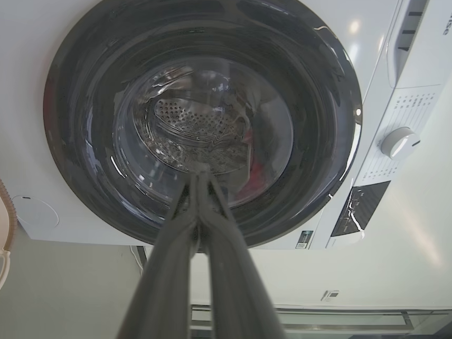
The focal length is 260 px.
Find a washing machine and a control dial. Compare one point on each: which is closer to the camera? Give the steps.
Washing machine: pixel (128, 71), depth: about 35.8 cm
Control dial: pixel (400, 142), depth: about 39.5 cm
Comparison: 35.8 < 39.5
Answer: washing machine
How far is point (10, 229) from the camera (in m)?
0.417
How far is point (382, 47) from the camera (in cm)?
32.1
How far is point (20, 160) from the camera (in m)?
0.467
